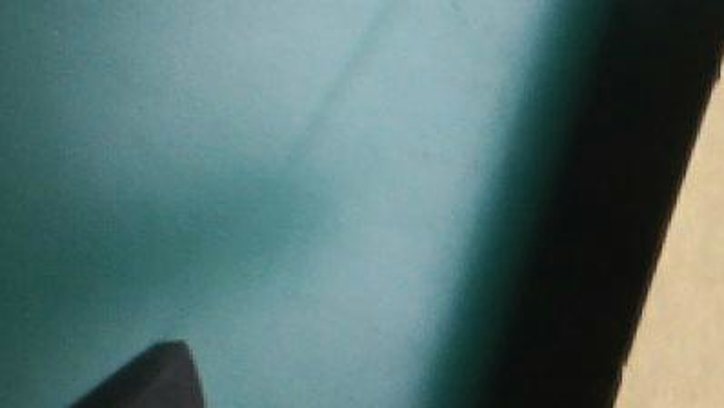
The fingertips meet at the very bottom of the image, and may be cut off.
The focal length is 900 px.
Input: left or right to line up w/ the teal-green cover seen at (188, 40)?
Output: Left!
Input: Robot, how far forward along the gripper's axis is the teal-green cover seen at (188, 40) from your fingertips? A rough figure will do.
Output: The teal-green cover seen at (188, 40): 3 inches.
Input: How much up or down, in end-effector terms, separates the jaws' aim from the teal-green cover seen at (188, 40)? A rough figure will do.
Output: Target offset 1 inch up.
